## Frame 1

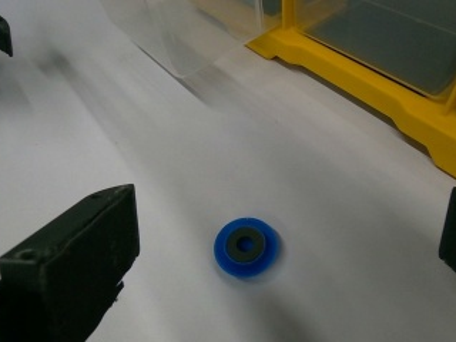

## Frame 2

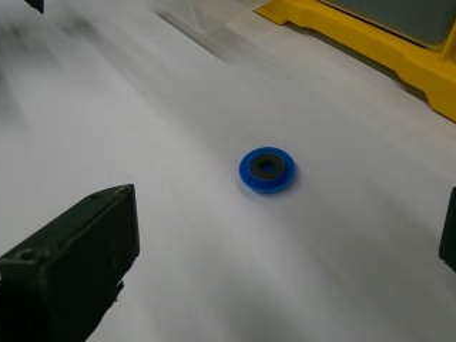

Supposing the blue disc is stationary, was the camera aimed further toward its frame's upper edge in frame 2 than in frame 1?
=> No
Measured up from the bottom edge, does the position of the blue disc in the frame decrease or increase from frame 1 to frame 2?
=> Increase
